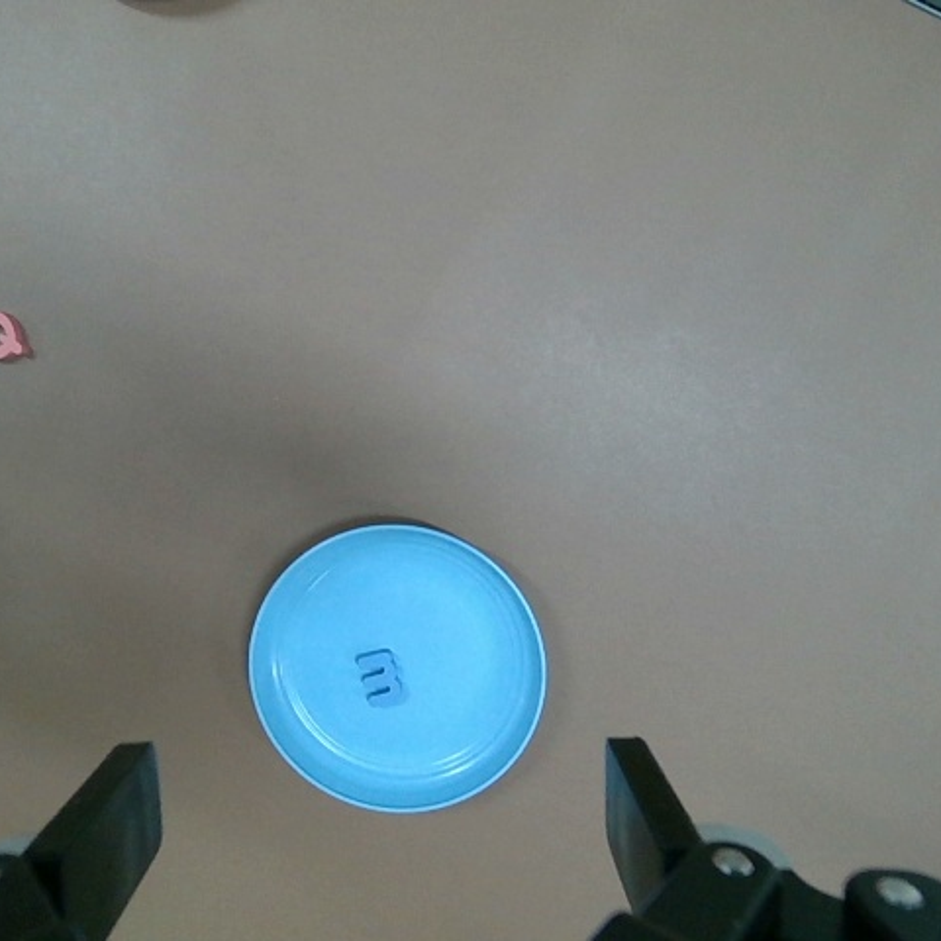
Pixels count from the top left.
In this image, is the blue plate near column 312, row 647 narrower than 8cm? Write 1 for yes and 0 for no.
0
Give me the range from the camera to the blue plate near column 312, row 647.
0.517m
